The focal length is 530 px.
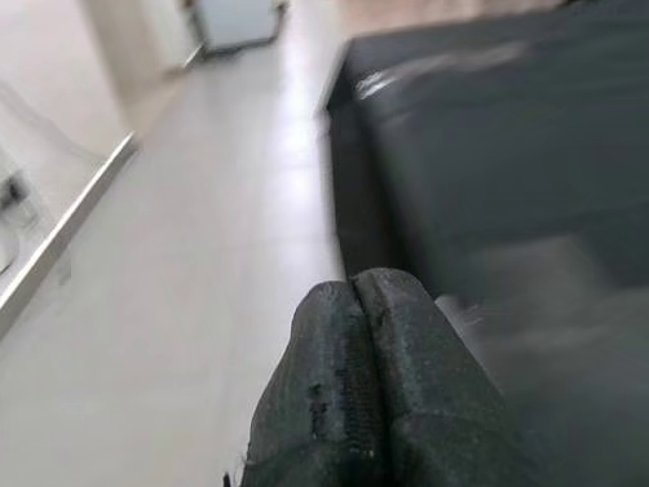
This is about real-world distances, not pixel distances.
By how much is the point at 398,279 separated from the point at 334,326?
0.019 m

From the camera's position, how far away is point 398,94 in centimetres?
48.5

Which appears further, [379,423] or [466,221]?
[466,221]

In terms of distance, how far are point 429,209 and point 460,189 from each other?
0.031 meters

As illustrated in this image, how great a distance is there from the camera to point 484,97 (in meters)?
0.452

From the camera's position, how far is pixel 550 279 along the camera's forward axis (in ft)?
0.838

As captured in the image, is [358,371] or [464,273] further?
[464,273]

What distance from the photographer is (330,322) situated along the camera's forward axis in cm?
7.6

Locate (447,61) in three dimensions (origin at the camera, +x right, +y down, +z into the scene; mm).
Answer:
(128, -188, 543)

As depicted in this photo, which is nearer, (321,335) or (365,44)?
(321,335)

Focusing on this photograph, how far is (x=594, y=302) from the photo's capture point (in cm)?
23.8

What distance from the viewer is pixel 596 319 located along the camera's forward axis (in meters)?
0.230

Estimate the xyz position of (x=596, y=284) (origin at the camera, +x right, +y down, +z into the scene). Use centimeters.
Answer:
(12.8, 1.9, 24.7)

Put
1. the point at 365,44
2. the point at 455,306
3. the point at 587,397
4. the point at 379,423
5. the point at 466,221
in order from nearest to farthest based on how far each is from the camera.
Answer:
the point at 379,423, the point at 587,397, the point at 455,306, the point at 466,221, the point at 365,44

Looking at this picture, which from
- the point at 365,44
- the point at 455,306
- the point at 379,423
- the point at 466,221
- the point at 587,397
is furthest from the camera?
the point at 365,44

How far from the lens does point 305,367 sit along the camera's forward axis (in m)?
0.068

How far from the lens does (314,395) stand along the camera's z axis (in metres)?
0.064

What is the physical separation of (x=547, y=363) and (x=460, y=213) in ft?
0.394

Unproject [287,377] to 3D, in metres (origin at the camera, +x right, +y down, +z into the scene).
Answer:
(-0.005, 0.018, 0.069)

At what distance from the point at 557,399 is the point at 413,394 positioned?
164 mm

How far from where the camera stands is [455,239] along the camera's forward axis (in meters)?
0.294

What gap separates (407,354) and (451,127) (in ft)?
1.217

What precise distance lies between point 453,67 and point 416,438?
51.8 centimetres
